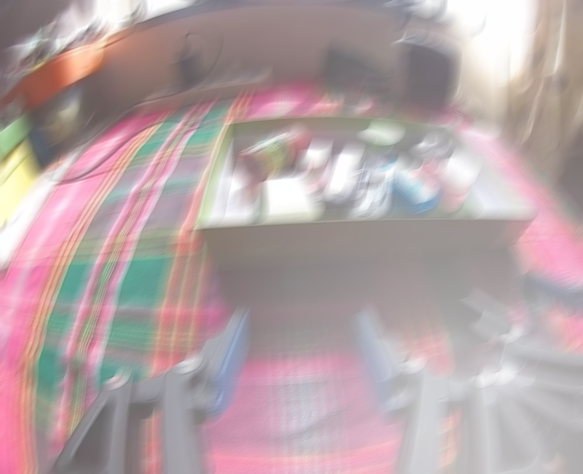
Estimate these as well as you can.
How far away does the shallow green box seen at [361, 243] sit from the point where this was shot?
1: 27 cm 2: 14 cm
2
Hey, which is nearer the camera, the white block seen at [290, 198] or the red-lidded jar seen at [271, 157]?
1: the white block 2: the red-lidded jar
1
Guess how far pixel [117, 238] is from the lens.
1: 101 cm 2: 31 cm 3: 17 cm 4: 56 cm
3
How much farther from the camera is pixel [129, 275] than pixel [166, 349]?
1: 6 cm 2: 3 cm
2
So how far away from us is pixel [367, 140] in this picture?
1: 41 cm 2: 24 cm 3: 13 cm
2
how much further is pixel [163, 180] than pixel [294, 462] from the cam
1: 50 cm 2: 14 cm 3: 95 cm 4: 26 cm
2
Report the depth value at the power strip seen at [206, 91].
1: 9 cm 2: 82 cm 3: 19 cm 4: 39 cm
4
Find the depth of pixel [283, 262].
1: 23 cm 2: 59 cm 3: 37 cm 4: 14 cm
4
